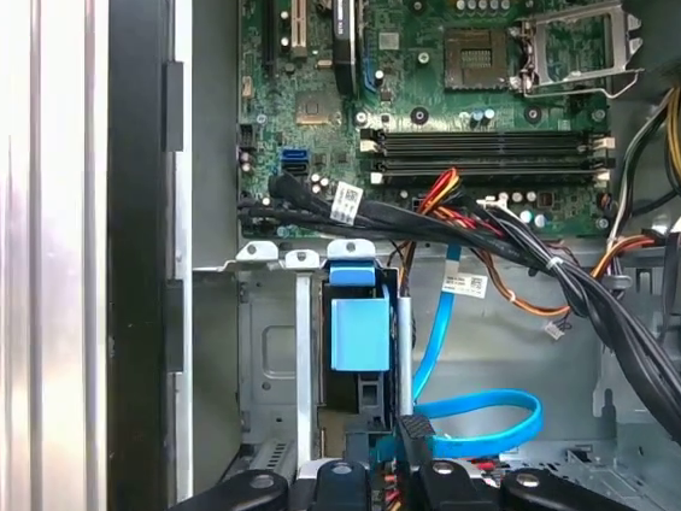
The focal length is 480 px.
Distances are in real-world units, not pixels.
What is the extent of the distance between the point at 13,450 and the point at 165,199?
293 mm

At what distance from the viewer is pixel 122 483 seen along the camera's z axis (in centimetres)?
15.8

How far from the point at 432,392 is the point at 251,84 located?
0.240 m

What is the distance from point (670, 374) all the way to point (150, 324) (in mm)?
219

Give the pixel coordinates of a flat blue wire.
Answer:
[488,398]

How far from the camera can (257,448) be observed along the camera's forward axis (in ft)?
1.054

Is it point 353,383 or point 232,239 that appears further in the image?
point 232,239

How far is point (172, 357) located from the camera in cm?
16.4

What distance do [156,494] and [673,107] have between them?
345 mm

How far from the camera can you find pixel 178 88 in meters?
0.167

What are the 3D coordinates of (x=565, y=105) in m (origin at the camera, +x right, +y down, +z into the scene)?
(0.149, -0.099, 0.311)

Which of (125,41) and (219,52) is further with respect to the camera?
(219,52)

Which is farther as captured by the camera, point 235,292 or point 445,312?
point 235,292

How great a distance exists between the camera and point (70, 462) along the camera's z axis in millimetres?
340

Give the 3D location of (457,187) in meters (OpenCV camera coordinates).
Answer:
(0.061, -0.036, 0.250)

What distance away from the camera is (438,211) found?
0.267 m

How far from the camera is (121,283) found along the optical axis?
160 mm

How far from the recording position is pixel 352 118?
1.041 ft
